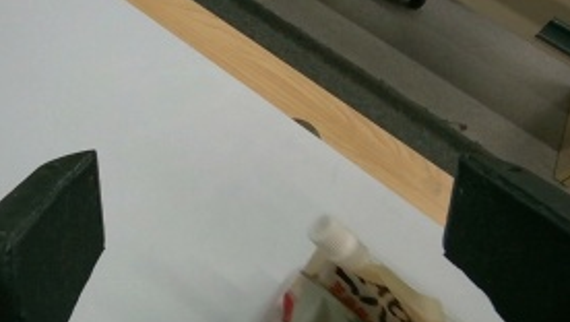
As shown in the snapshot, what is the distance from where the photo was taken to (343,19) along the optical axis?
1.70 meters

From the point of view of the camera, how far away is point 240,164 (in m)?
0.42

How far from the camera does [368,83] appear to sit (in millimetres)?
1541

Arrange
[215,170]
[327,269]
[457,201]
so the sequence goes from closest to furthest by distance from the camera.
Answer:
[457,201]
[327,269]
[215,170]

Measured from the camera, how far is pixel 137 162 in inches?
15.34

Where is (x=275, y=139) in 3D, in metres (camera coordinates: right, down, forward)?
(-0.010, -0.022, 0.456)

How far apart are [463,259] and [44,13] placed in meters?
0.49

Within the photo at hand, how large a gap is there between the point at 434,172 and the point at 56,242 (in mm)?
501

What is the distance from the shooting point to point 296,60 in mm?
1497

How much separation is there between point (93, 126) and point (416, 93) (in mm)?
1359

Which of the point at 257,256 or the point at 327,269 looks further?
the point at 257,256

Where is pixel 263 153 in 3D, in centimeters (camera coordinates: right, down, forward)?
(-2.2, -0.7, 44.1)

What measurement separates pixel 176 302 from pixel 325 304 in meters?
0.15

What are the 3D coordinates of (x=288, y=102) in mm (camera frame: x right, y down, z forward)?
(2, -68, 518)

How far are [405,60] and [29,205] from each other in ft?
5.63

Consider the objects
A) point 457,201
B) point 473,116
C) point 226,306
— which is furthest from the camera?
point 473,116

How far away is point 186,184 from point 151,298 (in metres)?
0.10

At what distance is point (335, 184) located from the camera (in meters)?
0.45

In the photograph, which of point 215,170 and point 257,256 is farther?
point 215,170

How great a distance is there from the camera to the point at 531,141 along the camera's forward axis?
5.388 ft

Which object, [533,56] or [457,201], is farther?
[533,56]

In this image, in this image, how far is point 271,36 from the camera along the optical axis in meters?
1.53

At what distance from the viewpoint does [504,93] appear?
1.75 metres
